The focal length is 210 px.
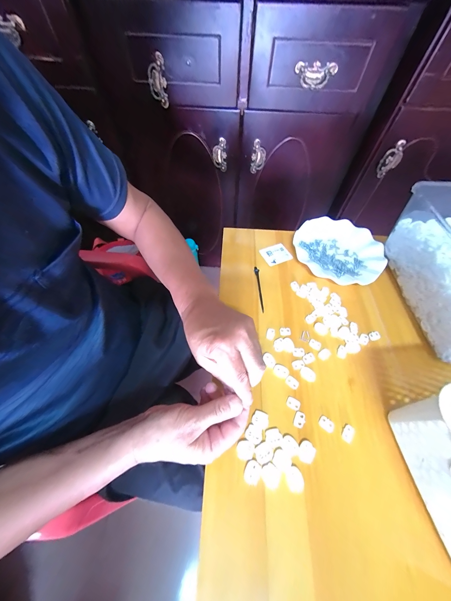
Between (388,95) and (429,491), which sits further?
(388,95)

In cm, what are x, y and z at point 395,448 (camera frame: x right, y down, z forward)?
(22.6, 19.7, 28.3)

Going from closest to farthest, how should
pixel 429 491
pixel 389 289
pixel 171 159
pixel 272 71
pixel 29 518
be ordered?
pixel 29 518
pixel 429 491
pixel 389 289
pixel 272 71
pixel 171 159

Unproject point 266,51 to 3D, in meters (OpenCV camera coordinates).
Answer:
(0.089, -0.534, 0.456)

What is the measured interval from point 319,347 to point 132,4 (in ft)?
2.384

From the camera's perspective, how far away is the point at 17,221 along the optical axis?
7.55 inches

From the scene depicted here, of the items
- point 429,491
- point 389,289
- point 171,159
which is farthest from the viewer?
point 171,159

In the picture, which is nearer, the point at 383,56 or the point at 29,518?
the point at 29,518

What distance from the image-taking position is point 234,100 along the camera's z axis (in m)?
0.534

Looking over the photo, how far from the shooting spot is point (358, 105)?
51.8 cm

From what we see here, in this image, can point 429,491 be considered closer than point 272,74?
Yes

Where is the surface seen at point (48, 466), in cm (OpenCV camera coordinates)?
(-18.9, 17.8, 22.8)

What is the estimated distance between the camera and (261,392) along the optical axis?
320 mm

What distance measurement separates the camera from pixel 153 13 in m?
0.414

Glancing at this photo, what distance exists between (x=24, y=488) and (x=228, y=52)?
31.22 inches

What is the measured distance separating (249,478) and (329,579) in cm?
11.6

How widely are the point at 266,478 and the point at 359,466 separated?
0.120 meters

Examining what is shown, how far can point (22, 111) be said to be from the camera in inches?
7.15

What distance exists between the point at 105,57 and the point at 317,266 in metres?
0.646

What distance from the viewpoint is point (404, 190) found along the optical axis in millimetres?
593

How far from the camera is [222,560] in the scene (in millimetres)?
236

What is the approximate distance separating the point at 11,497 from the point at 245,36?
818mm

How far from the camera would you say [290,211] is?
0.706m
